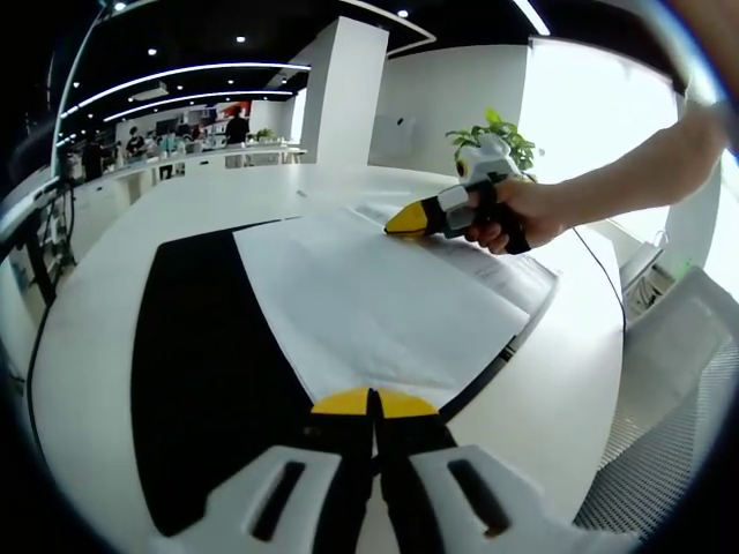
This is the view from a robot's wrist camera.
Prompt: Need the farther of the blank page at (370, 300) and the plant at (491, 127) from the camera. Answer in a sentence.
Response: I think the plant.

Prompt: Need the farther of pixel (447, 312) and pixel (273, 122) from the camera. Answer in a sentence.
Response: I think pixel (273, 122).

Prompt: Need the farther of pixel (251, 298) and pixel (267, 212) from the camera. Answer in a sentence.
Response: I think pixel (267, 212).

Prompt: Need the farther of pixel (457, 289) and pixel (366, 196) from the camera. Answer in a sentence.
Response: I think pixel (366, 196).

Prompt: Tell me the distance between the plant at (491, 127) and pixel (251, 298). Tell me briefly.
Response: Around 99.7 cm.

